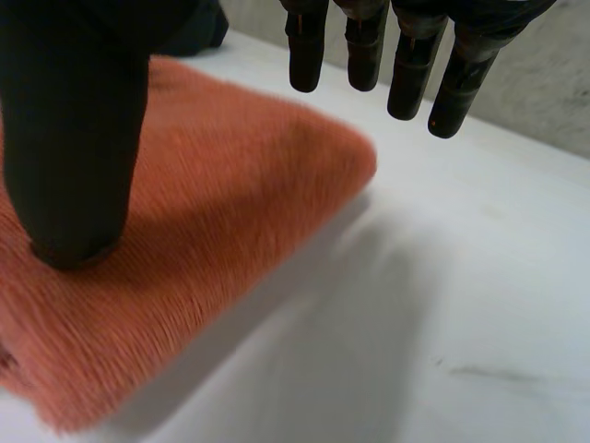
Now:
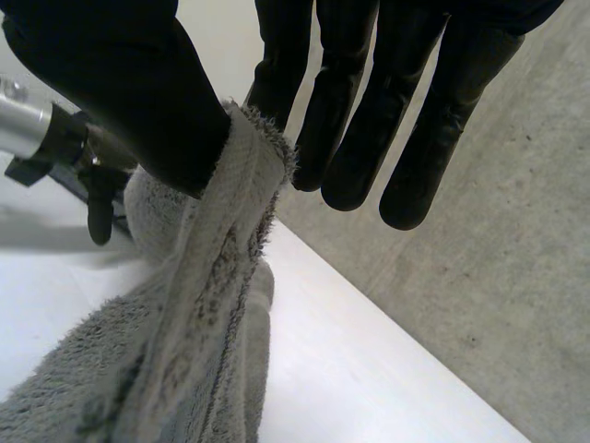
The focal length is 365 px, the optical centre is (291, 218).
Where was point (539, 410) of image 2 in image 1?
out of view
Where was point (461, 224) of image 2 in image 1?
out of view
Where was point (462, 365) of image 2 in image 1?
[571, 134]
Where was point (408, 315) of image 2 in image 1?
[483, 98]
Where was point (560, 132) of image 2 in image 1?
out of view
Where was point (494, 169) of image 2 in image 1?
out of view
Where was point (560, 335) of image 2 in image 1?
out of view
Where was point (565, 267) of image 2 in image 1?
out of view
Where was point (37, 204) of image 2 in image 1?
out of view
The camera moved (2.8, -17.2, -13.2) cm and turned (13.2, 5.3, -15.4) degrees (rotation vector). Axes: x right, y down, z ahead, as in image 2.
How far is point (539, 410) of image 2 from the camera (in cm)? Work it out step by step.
In image 1: out of view, so can't triangulate
Estimated depth ≈ 60.9 cm
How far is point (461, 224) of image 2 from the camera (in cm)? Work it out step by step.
In image 1: out of view, so can't triangulate
Estimated depth ≈ 68.4 cm
